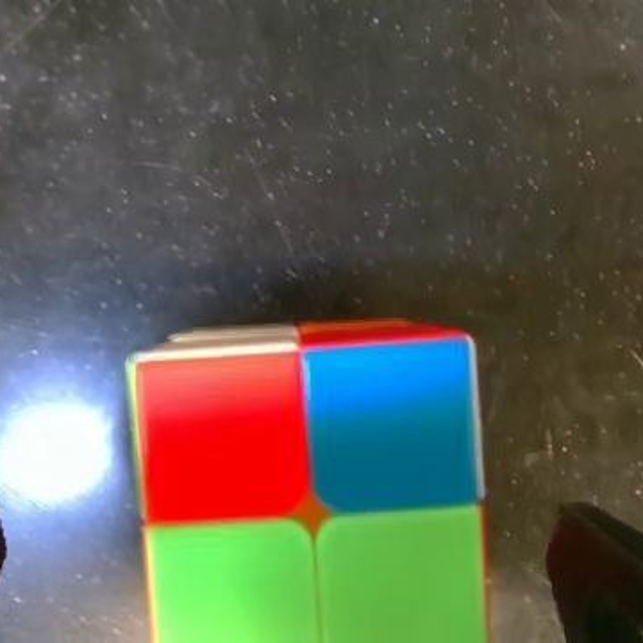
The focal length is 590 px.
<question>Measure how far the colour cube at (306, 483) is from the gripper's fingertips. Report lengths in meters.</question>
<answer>Estimated at 0.017 meters.</answer>
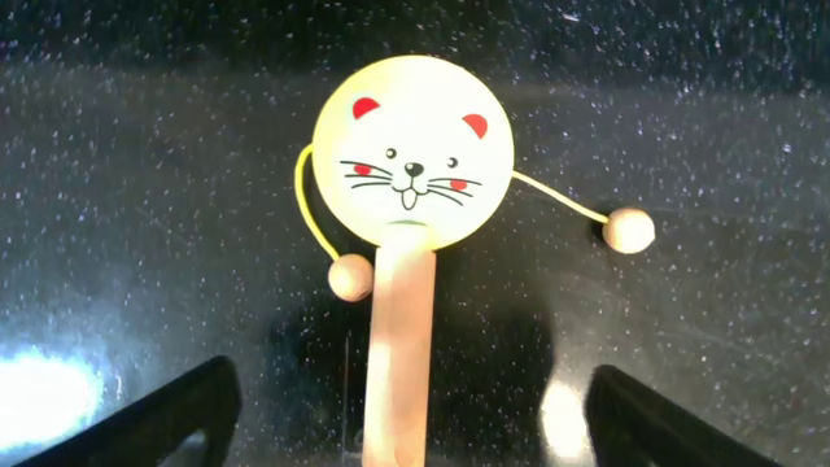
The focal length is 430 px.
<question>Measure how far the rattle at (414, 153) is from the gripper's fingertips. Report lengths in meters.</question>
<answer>Estimated at 0.050 meters.</answer>
